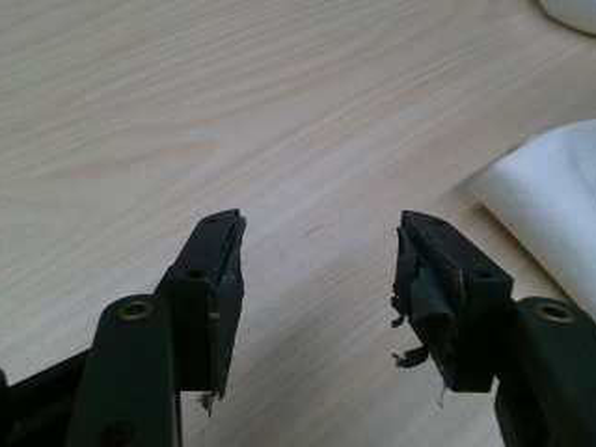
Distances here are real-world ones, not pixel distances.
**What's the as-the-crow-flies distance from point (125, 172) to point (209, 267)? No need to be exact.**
Just about 10 cm.

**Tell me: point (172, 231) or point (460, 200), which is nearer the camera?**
Point (172, 231) is closer.

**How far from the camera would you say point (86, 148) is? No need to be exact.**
The depth is 17 cm.

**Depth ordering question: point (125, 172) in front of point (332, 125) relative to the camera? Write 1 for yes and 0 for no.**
1

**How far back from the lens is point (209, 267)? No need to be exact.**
Estimated at 8 cm.

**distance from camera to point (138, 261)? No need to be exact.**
14 cm.

